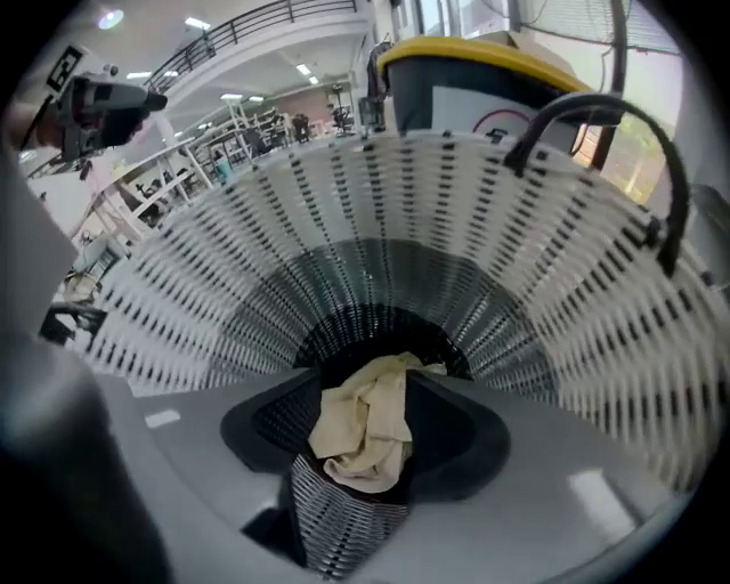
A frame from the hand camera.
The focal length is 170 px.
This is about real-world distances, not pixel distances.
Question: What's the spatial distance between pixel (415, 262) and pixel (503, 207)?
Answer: Roughly 5.4 inches in a straight line.

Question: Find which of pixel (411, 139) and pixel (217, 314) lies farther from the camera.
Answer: Pixel (217, 314) is farther.

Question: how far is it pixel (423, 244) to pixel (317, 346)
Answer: Roughly 11.5 inches in a straight line.

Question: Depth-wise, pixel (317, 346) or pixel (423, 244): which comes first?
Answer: Pixel (423, 244) sits closer.

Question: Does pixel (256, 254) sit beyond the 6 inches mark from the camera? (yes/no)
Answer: yes

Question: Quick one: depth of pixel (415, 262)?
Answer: Pixel (415, 262) sits about 9.7 inches away.

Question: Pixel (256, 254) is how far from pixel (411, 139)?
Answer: My estimate is 9.2 inches.

